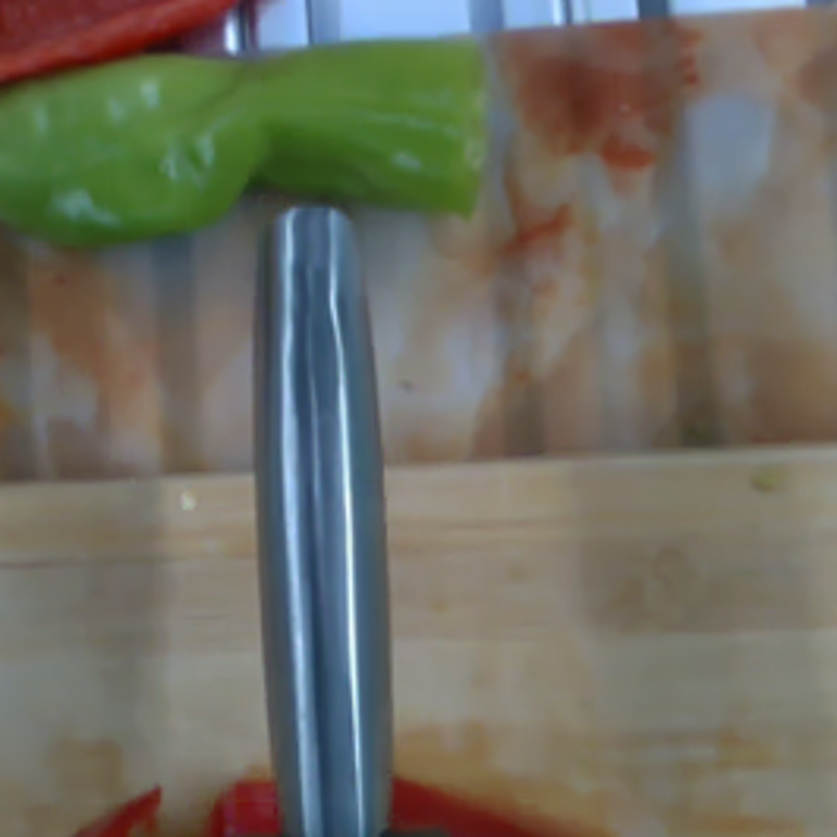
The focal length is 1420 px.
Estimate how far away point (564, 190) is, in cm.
33.9
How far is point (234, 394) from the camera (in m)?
0.34
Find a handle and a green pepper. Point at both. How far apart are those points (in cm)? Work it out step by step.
Handle: at (319, 457), depth ≈ 15.9 cm
Green pepper: at (108, 155), depth ≈ 31.9 cm
Offset across the image ≈ 8.6 cm
Depth offset = 31.9 − 15.9 = 16.0 cm
Distance = √(offset across the image² + depth offset²) = √(8.6² + 16.0²) = 18.2 cm
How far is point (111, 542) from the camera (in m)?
0.32
